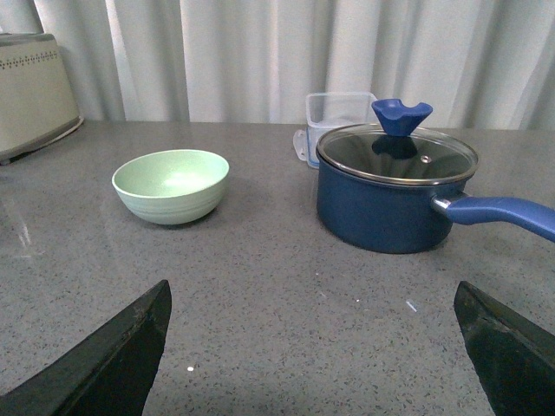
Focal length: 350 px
Between point (57, 348) and point (400, 215), the one more in the foreground is point (57, 348).
Point (41, 106) lies at roughly 61 centimetres from the camera.
In this image, the depth of point (72, 230) is roughly 40 centimetres.
